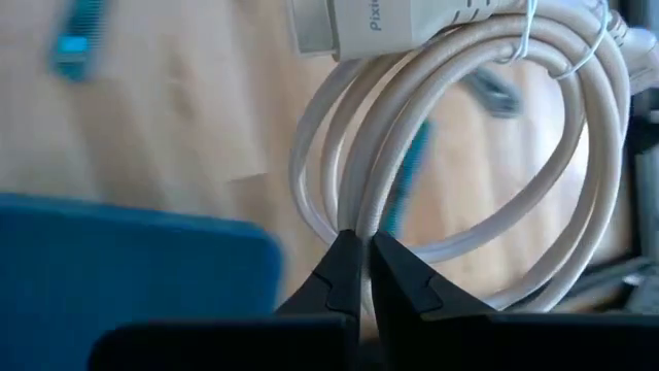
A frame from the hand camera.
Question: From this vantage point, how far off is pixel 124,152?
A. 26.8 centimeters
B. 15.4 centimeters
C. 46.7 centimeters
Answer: A. 26.8 centimeters

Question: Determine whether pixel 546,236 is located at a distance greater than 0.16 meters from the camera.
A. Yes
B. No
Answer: A. Yes

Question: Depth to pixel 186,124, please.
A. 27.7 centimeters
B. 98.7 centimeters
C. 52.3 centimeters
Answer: A. 27.7 centimeters

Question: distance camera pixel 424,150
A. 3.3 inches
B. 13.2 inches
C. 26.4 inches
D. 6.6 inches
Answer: B. 13.2 inches

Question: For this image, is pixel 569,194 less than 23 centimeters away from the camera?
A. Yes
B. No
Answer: B. No

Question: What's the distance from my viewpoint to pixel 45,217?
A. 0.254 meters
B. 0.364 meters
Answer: A. 0.254 meters

